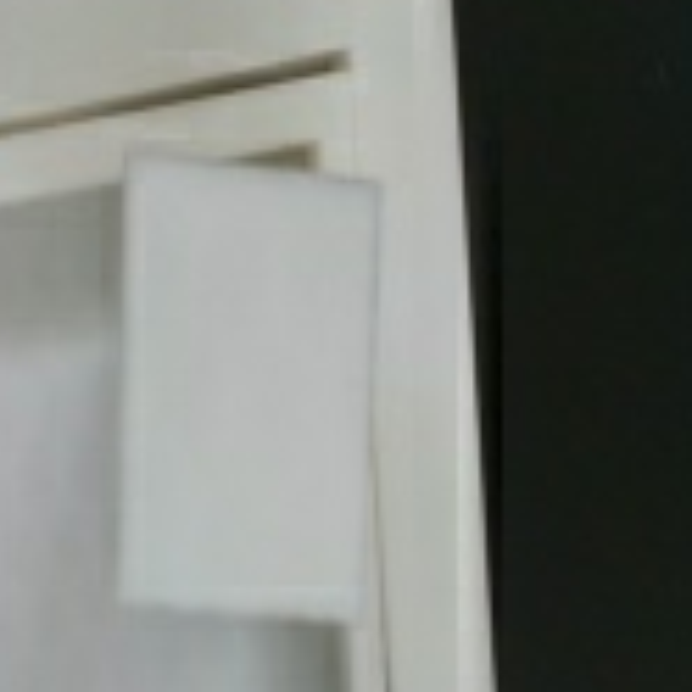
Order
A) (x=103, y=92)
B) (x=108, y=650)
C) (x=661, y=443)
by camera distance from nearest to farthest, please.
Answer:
(x=103, y=92) < (x=108, y=650) < (x=661, y=443)

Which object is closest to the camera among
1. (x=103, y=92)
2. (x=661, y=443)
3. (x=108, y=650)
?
(x=103, y=92)

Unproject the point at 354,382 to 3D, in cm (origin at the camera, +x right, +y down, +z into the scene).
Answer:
(0.1, 0.3, 10.8)

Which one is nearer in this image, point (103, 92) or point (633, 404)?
point (103, 92)

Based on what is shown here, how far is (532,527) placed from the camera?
0.677 feet

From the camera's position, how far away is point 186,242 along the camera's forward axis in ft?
0.338

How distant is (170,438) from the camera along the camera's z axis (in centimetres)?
10.3

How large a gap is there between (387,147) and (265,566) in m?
0.075

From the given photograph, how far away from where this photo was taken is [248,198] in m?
0.105

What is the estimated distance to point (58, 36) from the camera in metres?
0.160

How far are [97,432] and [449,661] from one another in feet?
0.261

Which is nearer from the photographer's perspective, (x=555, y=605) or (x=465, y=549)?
(x=465, y=549)

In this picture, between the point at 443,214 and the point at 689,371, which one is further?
the point at 689,371

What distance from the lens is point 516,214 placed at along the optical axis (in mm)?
203

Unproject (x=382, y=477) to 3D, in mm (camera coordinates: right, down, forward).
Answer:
(7, 14, 171)

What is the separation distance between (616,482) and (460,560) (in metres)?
0.055

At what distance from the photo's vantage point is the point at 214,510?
10.4cm

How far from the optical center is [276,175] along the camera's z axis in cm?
10.6

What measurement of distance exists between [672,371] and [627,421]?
12 mm

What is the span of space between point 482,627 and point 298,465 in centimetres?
7.9

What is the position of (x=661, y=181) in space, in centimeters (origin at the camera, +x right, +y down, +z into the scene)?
(7.1, -2.1, 20.8)

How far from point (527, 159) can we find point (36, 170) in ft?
0.349

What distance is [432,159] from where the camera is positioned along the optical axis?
0.170m
